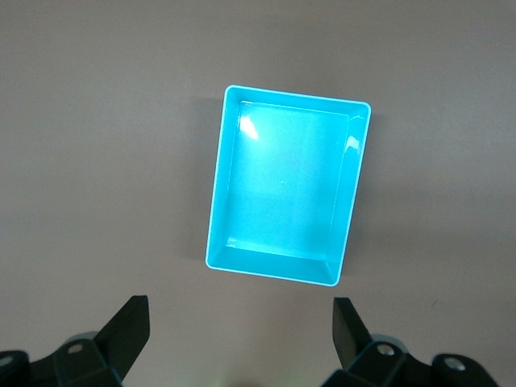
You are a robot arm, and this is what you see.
How much is the width of the blue container? Answer: 9.7 inches.
How far from the camera would you say the blue container is? Answer: 25.0 inches.
